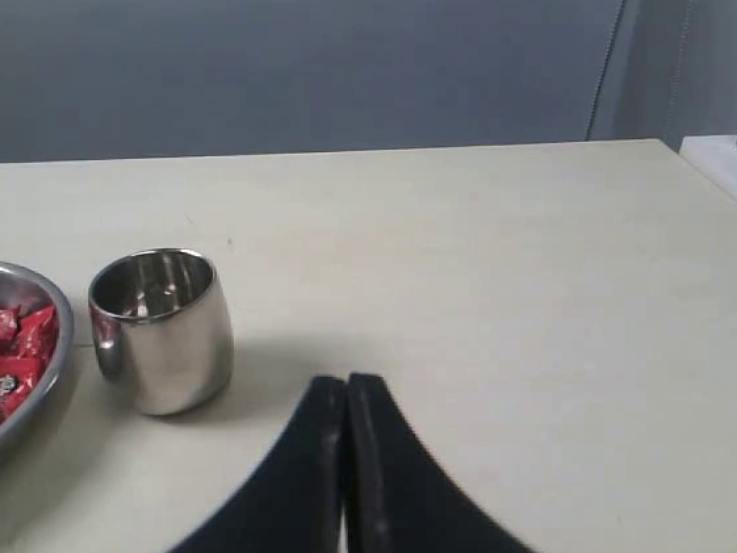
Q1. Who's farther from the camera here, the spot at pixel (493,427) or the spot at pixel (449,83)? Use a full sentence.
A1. In terms of distance to the camera, between the spot at pixel (493,427) and the spot at pixel (449,83) the larger belongs to the spot at pixel (449,83).

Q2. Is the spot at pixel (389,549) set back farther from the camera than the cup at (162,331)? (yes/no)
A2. no

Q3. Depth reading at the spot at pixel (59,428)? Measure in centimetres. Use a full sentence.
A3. From where the picture was taken, the spot at pixel (59,428) is about 36.2 cm away.

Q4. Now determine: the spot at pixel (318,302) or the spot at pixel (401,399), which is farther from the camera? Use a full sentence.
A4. In terms of distance to the camera, between the spot at pixel (318,302) and the spot at pixel (401,399) the larger belongs to the spot at pixel (318,302).

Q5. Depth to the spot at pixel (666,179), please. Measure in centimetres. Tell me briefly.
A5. The spot at pixel (666,179) sits 60.6 cm from the camera.

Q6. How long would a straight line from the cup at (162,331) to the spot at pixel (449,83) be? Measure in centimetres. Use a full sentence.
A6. The distance of the cup at (162,331) from the spot at pixel (449,83) is about 67.9 cm.

